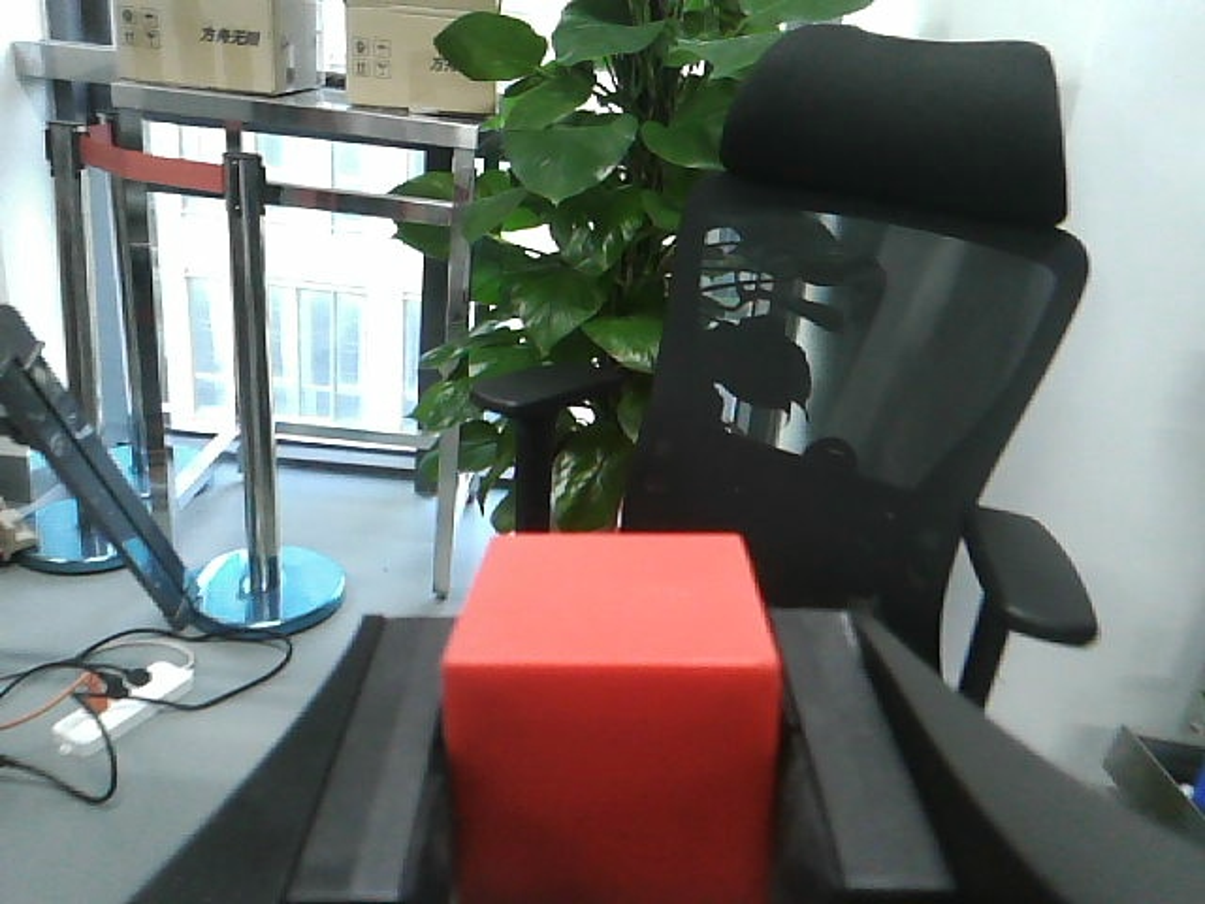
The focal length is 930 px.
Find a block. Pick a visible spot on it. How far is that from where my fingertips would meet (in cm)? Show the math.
Where the fingertips would meet: pixel (603, 652), depth ≈ 12.0 cm
Block: pixel (610, 697), depth ≈ 8.4 cm
Forward = object depth - fingertip depth = 8.4 - 12.0 = -3.6 cm
Right of the fingertips ≈ 0.1 cm
Down from the fingertips ≈ -0.5 cm
Distance = √(forward² + right² + down²) = √((-3.6)² + 0.1² + (-0.5)²) = 3.6 cm
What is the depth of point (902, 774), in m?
0.086
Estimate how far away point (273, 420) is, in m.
1.794
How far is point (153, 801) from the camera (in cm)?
138.3
